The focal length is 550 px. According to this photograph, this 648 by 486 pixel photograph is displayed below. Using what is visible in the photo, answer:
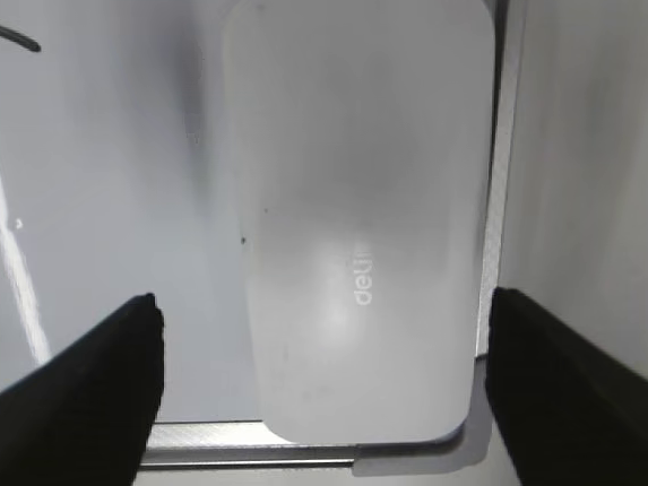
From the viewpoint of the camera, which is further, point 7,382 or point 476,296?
point 7,382

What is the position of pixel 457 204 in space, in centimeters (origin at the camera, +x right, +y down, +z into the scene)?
(3.2, -0.9, 13.4)

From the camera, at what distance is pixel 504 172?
17.0 cm

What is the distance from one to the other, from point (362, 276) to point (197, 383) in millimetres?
88

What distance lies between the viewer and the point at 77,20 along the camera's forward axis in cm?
14.6

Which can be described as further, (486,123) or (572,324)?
(572,324)

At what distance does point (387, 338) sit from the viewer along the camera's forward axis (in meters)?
0.150

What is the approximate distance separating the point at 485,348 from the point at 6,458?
146 mm

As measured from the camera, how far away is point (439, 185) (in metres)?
0.132

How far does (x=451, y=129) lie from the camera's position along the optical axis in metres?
0.127

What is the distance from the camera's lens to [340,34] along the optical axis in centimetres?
12.1

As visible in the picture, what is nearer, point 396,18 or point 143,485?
point 396,18

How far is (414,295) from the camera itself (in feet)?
0.472

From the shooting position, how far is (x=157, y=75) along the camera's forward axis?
0.152m

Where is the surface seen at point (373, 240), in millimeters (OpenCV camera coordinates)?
(12, -1, 137)

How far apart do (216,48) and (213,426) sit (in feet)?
0.431

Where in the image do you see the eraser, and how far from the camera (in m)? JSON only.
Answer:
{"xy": [361, 200], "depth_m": 0.133}

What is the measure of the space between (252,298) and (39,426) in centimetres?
7.3
